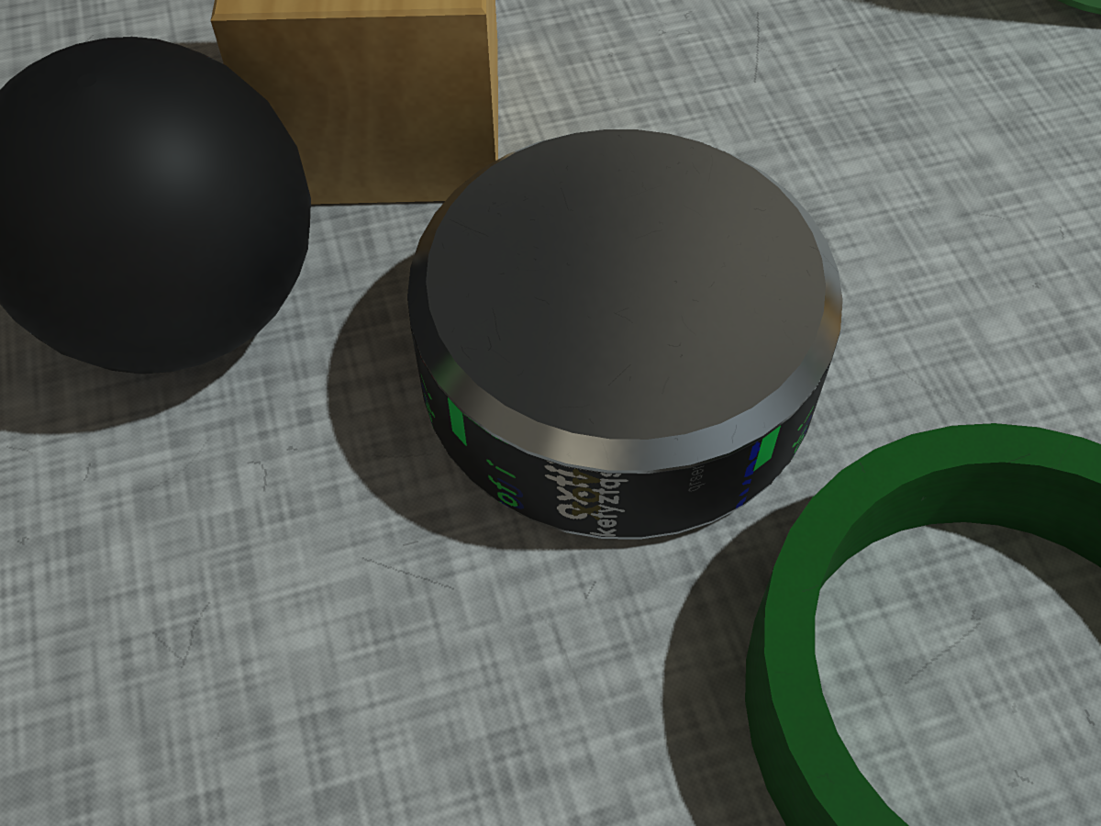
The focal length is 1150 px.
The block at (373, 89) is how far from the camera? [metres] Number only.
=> 0.250
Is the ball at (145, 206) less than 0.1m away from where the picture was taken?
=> No
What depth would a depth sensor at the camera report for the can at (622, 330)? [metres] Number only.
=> 0.215
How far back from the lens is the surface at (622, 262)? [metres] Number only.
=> 0.224
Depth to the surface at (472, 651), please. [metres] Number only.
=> 0.219
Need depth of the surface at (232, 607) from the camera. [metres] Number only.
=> 0.224
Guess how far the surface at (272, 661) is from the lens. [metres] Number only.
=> 0.218
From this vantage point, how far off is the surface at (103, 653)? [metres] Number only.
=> 0.219
